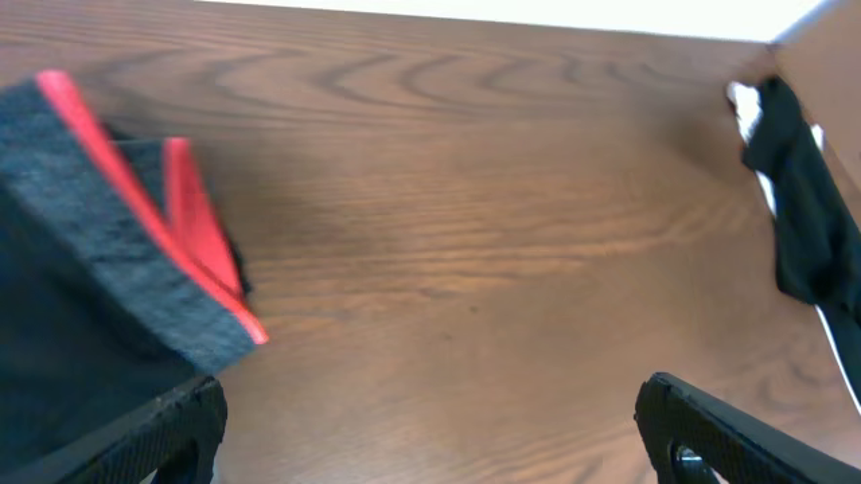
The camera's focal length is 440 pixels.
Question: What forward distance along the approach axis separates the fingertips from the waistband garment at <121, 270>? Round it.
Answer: 0.13 m.

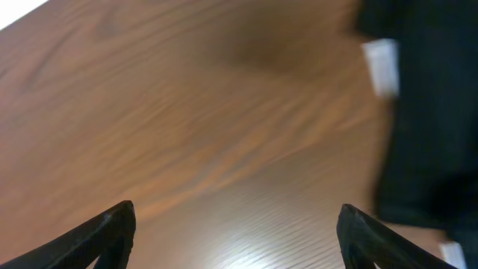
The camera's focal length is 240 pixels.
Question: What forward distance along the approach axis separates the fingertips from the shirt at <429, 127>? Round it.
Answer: 0.16 m.

